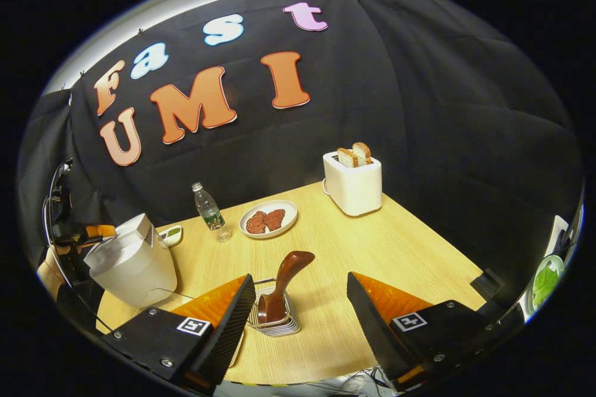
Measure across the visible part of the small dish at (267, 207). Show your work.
Actual span ≈ 21.2 cm
Edge pixels: (240, 229), (297, 210)
Span in pixels = √((297 − 240)² + (229 − 210)²) = 60 px
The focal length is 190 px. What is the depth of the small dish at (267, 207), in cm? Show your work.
Distance = focal length × actual span / span in pixels = 190 × 21.2 / 60 = 67.1 cm
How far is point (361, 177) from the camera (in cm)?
49.1
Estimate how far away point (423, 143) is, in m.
0.742
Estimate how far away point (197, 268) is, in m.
0.485
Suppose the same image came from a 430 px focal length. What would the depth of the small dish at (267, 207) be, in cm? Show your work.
Distance = focal length × actual span / span in pixels = 430 × 21.2 / 60 = 151.9 cm
